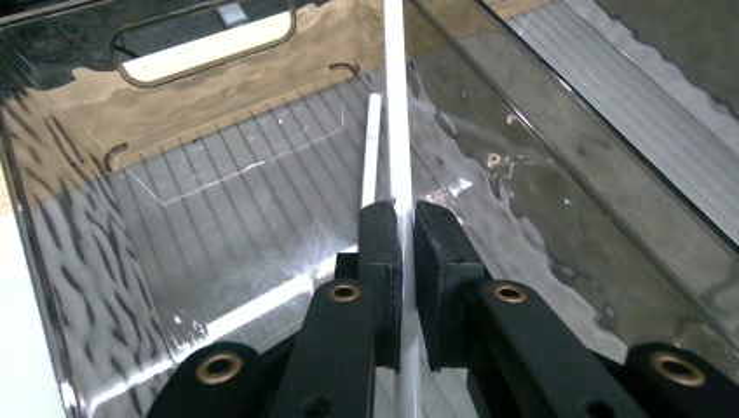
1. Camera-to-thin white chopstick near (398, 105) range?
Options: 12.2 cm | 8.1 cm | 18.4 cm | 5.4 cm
12.2 cm
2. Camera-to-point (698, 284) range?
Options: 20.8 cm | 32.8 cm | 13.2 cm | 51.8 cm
13.2 cm
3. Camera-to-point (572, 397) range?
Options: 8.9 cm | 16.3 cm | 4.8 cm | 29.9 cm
4.8 cm
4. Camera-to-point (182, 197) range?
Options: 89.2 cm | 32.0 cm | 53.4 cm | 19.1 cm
19.1 cm
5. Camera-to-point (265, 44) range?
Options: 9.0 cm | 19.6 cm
19.6 cm
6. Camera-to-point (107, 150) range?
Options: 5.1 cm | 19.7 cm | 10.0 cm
19.7 cm
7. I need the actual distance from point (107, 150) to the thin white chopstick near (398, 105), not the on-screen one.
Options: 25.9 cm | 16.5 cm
16.5 cm
